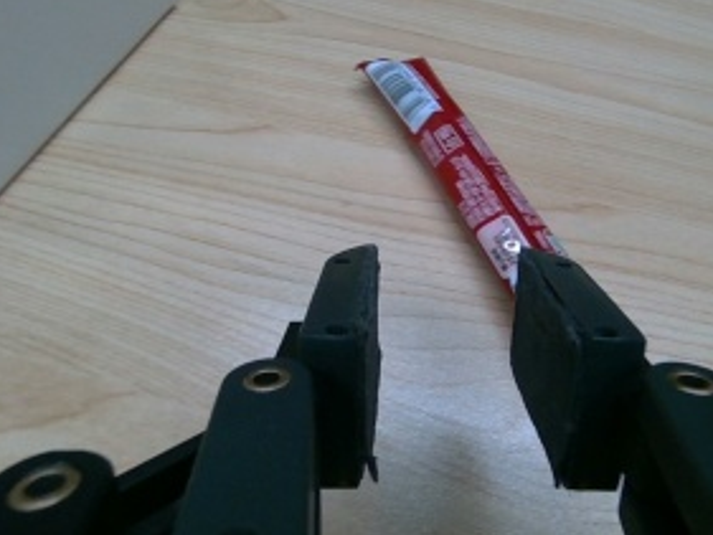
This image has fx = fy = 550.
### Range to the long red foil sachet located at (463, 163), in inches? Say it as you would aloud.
Six inches.

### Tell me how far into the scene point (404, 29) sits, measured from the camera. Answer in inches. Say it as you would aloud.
Nine inches.

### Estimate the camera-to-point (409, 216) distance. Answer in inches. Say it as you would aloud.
Seven inches.

